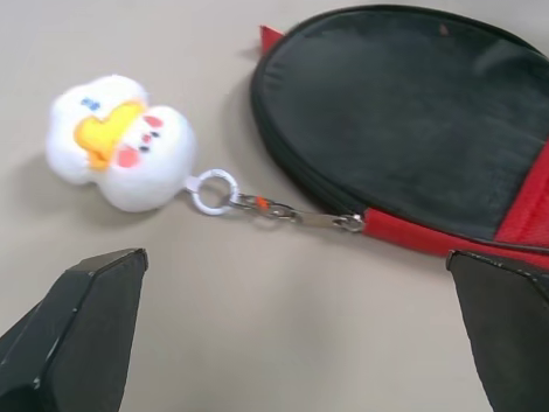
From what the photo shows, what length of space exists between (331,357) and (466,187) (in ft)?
0.351

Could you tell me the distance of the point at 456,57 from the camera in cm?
27.5

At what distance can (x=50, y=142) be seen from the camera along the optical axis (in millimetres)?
189

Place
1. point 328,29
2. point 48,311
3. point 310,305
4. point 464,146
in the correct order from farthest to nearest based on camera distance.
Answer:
1. point 328,29
2. point 464,146
3. point 310,305
4. point 48,311

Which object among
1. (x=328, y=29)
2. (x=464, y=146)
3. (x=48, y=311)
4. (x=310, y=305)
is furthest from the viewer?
(x=328, y=29)

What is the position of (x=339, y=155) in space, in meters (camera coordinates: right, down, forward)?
(0.030, -0.023, 0.217)

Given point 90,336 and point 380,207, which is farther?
point 380,207

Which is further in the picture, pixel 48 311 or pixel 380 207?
pixel 380 207

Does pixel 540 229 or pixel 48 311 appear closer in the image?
pixel 48 311

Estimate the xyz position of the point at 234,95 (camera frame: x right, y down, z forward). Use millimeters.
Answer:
(-23, -62, 260)

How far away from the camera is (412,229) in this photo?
19.2 centimetres

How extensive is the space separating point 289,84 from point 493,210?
0.121 meters

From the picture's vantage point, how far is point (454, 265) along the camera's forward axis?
106 mm

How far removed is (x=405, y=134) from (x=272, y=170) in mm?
69

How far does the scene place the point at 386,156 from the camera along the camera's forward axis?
219 millimetres

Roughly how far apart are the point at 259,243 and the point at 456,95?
0.143 m

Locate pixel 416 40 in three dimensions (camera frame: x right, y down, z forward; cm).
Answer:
(8.7, -10.2, 28.8)

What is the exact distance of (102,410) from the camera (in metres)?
0.073

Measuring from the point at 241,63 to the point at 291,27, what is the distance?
54 millimetres

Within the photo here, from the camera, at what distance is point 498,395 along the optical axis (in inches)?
3.28

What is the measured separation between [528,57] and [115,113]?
23.3 cm

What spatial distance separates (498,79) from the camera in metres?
0.261

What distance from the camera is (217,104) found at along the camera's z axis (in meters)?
0.253
